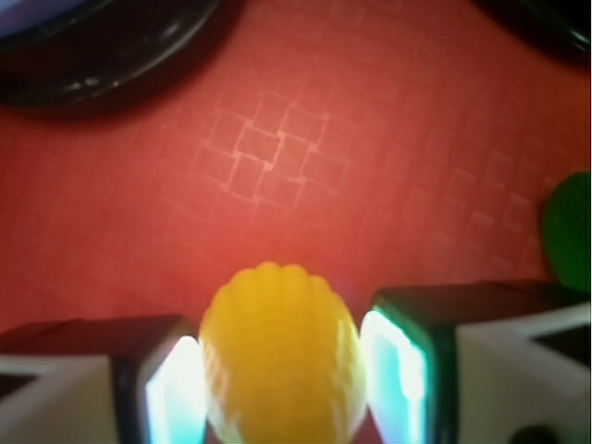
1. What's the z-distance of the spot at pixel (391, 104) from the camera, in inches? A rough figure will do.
3 in
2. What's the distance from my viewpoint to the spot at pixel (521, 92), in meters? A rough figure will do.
0.07 m
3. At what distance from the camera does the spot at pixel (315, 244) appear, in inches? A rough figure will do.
3 in
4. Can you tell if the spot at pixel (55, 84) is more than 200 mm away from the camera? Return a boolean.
false
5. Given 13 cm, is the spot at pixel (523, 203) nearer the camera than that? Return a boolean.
true
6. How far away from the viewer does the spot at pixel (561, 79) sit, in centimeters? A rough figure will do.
7 cm
